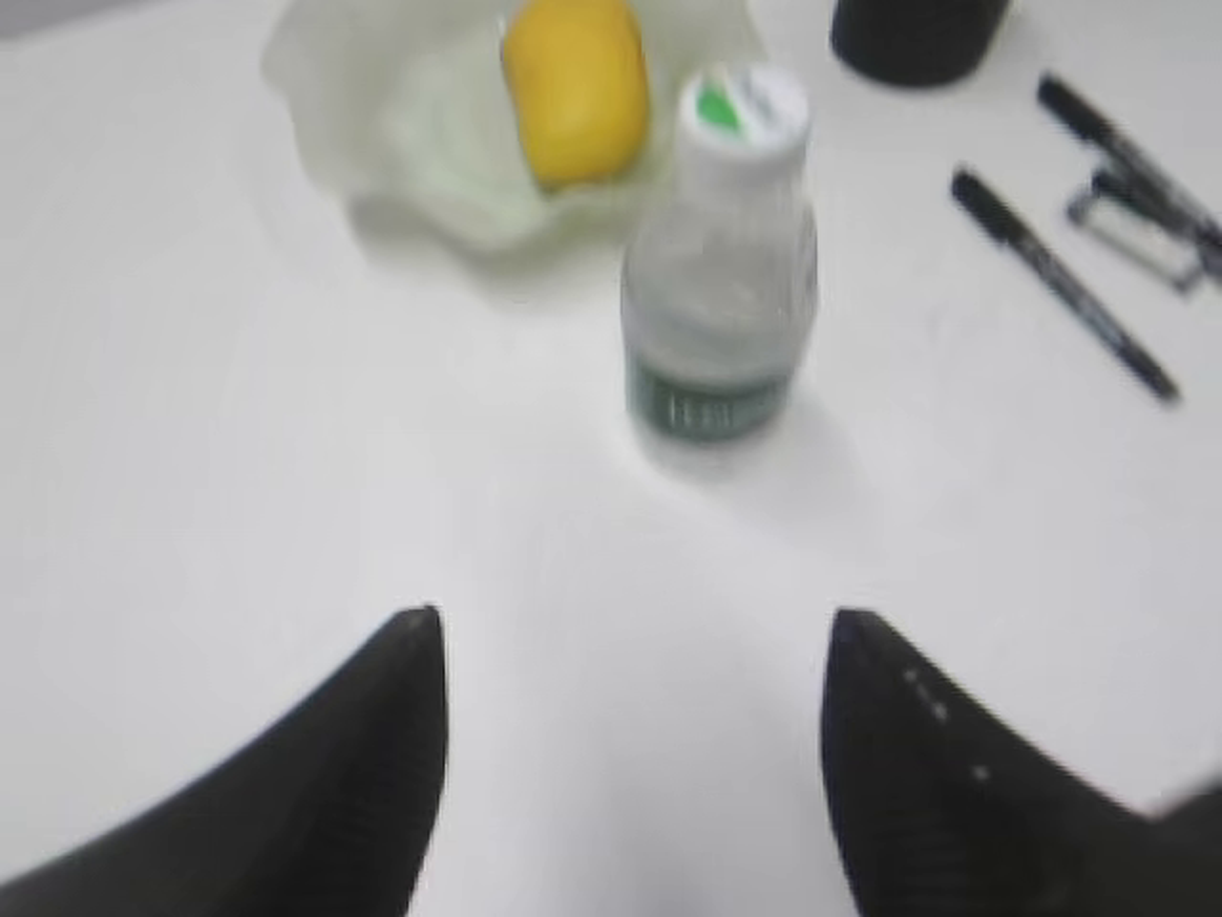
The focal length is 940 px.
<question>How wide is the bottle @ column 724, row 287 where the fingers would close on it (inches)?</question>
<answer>2.1 in or so.</answer>
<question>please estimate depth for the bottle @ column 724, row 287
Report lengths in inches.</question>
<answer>About 9.8 in.</answer>
